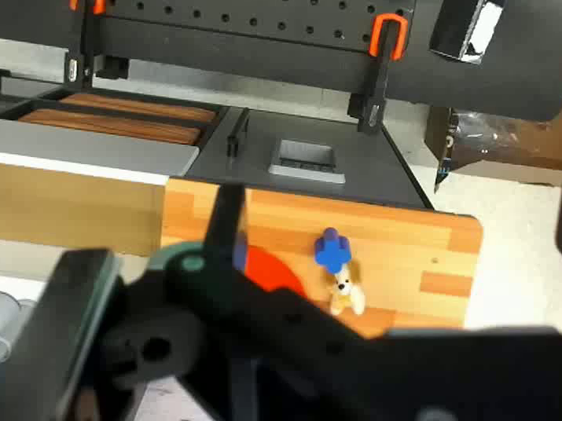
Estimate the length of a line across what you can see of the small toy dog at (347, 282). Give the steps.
Real span ≈ 5.3 cm
Opposite edges: (347, 264), (347, 306)
Apparent span = 306 − 264 = 42 px
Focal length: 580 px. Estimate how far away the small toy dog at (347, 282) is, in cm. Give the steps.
Distance from the camera = focal length × real span / apparent span = 580 × 5.3 / 42 = 73.2 cm
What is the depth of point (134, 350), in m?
0.112
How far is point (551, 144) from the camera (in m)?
1.262
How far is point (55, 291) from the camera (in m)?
0.103
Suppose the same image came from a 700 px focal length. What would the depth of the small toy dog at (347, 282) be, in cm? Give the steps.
Distance from the camera = focal length × real span / apparent span = 700 × 5.3 / 42 = 88.3 cm
